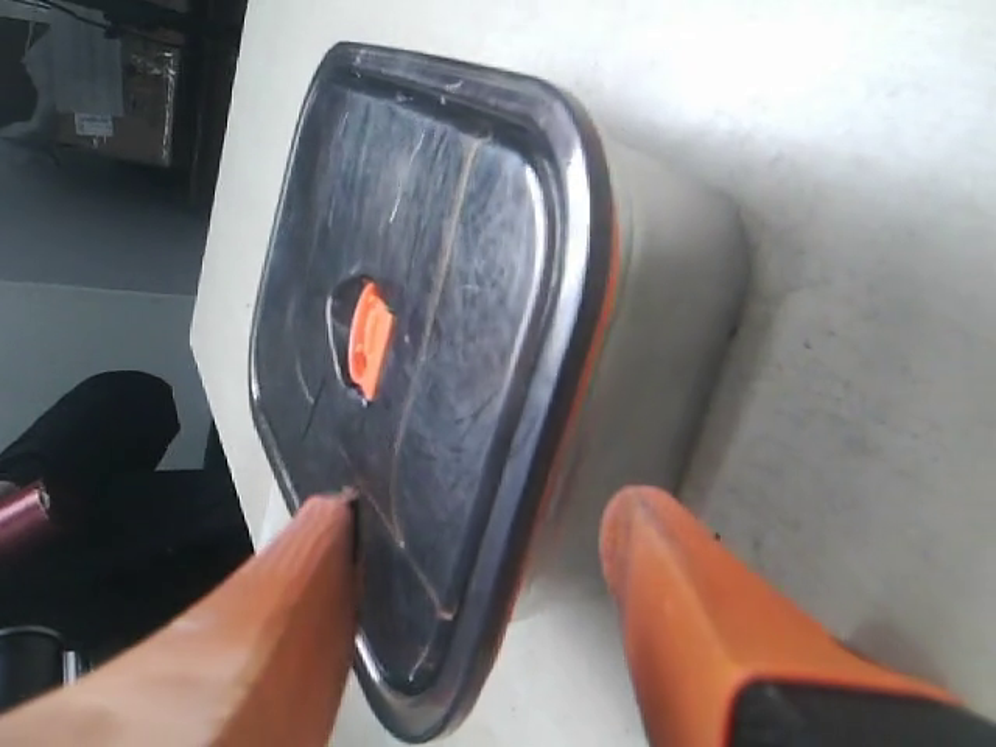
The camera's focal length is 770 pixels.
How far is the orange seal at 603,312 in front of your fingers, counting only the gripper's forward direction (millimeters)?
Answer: 34 millimeters
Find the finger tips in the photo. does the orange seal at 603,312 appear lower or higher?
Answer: higher
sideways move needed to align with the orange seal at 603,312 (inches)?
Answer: right 0.8 inches
